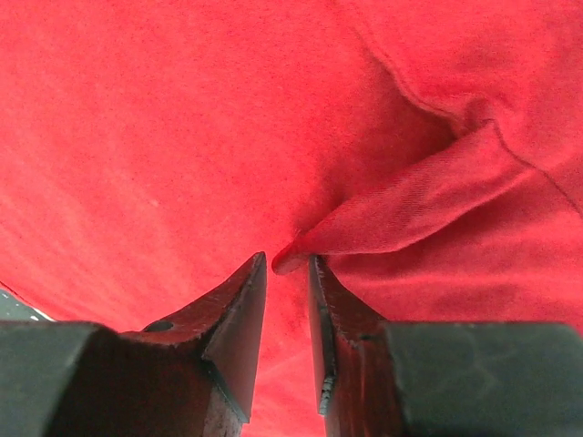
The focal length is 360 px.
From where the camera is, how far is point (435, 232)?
0.467 ft

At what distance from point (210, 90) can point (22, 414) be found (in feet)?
0.41

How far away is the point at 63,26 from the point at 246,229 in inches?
4.25

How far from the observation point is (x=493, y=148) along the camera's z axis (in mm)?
115

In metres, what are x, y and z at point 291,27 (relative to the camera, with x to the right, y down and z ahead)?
(-0.003, -0.063, 0.119)

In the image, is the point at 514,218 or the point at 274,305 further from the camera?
the point at 274,305

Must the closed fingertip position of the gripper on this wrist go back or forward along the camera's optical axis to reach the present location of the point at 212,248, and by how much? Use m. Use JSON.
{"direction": "forward", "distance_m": 0.036}

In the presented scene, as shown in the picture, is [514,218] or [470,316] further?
[470,316]

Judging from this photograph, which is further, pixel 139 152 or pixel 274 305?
pixel 274 305

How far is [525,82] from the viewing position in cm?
11.2

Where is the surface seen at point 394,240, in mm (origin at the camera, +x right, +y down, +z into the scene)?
(37, 9, 138)

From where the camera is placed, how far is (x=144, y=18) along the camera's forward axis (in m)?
0.13

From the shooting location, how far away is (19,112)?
0.520ft

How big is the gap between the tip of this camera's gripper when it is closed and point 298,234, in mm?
23

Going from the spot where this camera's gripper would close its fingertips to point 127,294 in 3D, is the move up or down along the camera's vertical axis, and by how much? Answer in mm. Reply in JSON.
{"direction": "down", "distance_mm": 30}

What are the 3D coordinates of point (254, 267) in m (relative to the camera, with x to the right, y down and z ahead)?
(-0.016, 0.018, 0.126)

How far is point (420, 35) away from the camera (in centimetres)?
11.1

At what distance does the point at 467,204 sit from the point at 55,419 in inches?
5.04

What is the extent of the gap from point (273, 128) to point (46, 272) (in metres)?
0.18

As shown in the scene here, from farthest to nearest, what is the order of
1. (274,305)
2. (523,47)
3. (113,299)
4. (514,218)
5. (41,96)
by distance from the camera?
(113,299) > (274,305) > (41,96) > (514,218) > (523,47)

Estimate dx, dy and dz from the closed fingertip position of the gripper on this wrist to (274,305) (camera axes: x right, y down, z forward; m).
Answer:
(-0.008, 0.032, 0.053)

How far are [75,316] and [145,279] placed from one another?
81 millimetres

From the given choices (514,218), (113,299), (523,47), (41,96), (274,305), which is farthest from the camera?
(113,299)

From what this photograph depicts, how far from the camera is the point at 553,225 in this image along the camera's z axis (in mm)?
130

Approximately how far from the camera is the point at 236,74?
0.430 feet

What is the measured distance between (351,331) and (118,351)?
4.5 cm

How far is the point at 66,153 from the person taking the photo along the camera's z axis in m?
0.17
